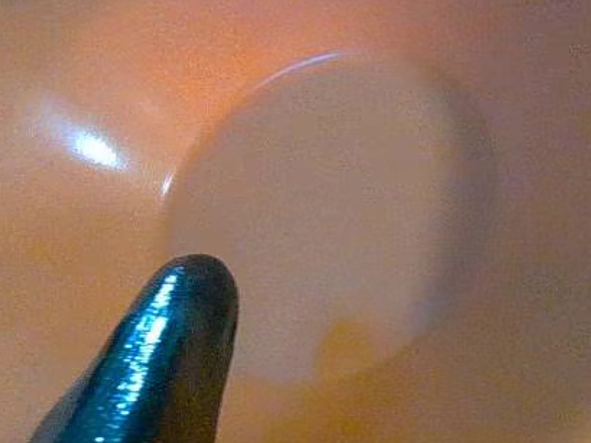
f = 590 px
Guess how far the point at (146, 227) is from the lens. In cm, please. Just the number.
20

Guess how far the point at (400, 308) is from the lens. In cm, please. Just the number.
13

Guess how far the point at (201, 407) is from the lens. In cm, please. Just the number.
7

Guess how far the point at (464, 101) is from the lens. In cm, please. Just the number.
15

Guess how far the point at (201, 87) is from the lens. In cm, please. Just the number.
20

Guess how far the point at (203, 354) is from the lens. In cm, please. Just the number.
8

